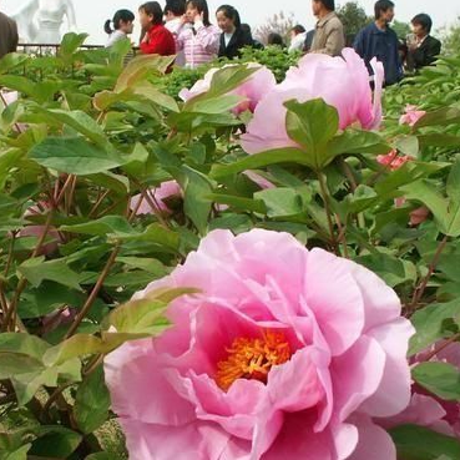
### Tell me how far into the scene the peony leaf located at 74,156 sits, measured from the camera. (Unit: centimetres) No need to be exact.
118 centimeters

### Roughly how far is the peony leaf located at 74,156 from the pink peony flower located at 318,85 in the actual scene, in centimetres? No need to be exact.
23 centimeters

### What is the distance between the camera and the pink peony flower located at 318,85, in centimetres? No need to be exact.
125 centimeters

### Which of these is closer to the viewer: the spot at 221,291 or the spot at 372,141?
the spot at 221,291

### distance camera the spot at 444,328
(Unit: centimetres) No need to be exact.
111 centimeters

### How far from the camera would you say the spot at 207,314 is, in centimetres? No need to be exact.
103 centimeters

